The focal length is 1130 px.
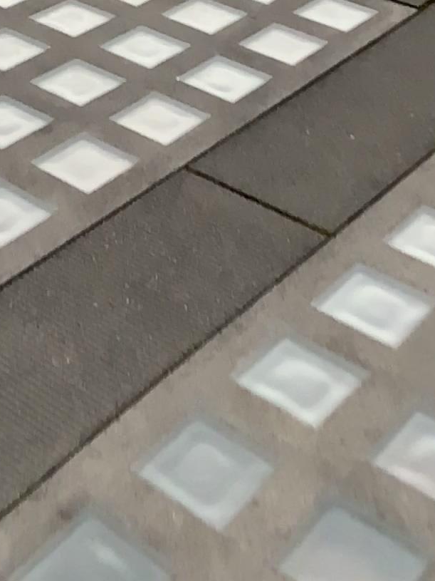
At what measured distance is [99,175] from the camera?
2.52m

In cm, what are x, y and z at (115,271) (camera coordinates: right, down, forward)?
(-20, -4, 225)

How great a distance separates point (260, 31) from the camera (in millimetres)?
3146

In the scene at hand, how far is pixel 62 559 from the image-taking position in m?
1.72

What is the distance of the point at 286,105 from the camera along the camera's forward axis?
2804 millimetres

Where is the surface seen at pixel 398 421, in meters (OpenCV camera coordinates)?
(0.31, 0.22, 2.00)

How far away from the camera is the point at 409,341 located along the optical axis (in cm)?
217

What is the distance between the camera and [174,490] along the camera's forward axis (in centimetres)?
185

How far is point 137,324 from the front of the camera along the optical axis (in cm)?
213

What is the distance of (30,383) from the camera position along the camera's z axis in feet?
6.53

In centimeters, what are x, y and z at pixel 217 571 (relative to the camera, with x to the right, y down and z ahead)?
(0, 41, 173)

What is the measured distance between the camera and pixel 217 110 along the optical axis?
9.05 ft
